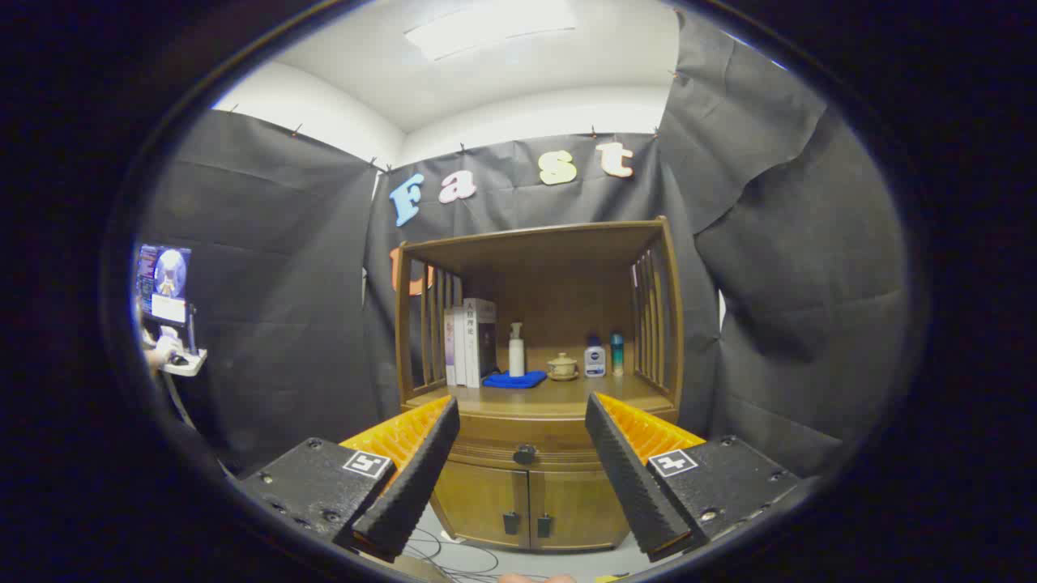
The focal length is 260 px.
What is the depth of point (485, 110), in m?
2.06
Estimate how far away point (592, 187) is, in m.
1.21
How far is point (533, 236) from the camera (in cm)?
49.9
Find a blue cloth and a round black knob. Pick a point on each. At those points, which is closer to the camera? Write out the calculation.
Blue cloth: at (502, 381), depth ≈ 64.4 cm
Round black knob: at (523, 456), depth ≈ 36.4 cm
Comparison: 36.4 < 64.4
Closer to the camera: round black knob
